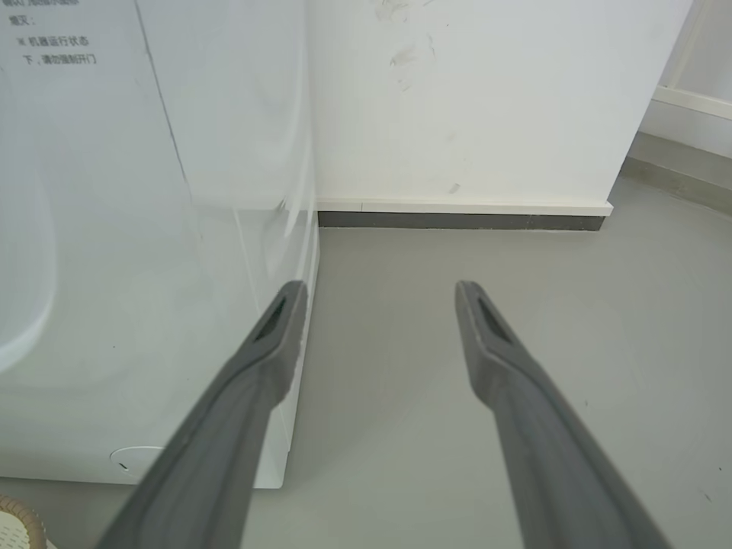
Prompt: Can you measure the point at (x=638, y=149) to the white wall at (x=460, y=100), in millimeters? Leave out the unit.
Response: 830

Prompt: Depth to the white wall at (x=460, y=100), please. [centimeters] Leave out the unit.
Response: 71.6

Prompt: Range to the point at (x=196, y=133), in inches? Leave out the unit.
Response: 7.6

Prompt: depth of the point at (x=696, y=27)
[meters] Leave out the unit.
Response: 0.987

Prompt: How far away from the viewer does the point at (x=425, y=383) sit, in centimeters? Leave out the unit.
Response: 57.9

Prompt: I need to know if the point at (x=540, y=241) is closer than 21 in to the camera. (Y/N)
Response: N

